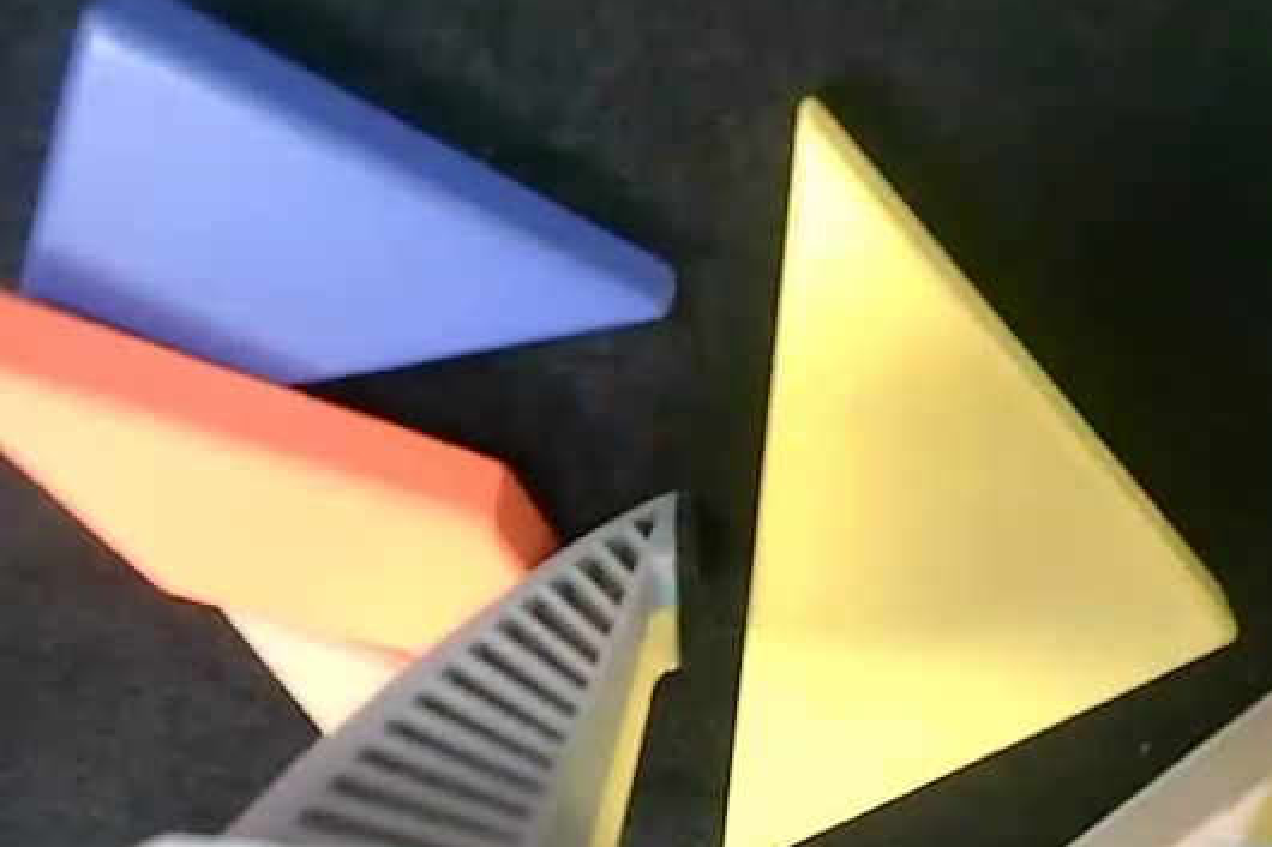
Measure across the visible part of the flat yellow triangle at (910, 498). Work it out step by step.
Physical size: about 3.9 cm
Endpoints: (761, 483), (1169, 524)
Size in pixels = sqrt((1169 - 761)^2 + (524 - 483)^2) = 410 px
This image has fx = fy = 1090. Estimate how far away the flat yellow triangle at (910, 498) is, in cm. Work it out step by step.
Depth = focal length * physical size / size in pixels = 1090 * 3.9 / 410 = 10.4 cm
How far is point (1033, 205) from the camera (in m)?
0.09
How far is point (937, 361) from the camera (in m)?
0.10
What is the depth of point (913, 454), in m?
0.10
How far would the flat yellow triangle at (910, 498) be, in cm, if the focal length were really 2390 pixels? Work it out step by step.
Depth = focal length * physical size / size in pixels = 2390 * 3.9 / 410 = 22.7 cm
